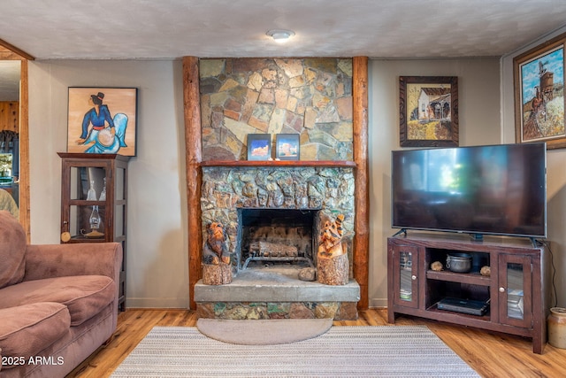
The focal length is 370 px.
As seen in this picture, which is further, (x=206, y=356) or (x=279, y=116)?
(x=279, y=116)

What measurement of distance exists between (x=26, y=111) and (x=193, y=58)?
5.44ft

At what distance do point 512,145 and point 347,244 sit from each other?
1518mm

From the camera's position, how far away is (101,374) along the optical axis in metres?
2.22

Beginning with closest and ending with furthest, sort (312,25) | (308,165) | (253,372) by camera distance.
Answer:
(253,372) < (312,25) < (308,165)

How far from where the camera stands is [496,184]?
9.25ft

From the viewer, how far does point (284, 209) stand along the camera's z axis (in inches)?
134

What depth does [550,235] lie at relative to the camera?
2920 millimetres

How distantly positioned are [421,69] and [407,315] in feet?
7.40

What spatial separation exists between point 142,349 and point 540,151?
3090 millimetres

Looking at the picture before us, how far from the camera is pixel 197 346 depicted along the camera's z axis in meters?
2.61

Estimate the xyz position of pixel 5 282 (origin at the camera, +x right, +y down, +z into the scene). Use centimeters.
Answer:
(-173, 59, 233)

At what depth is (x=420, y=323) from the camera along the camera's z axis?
3100 millimetres

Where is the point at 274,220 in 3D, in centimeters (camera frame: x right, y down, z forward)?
(-8, 32, 372)

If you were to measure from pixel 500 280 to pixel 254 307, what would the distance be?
1.89m

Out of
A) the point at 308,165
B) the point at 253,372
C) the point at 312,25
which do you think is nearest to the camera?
the point at 253,372

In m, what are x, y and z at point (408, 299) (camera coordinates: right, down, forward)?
(1.03, 0.91, 3.06)

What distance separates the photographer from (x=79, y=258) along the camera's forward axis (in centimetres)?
259

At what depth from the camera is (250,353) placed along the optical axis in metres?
2.48

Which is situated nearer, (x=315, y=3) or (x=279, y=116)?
(x=315, y=3)

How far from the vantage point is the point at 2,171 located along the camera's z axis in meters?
5.65

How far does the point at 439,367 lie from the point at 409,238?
1068 millimetres

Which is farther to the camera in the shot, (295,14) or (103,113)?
(103,113)
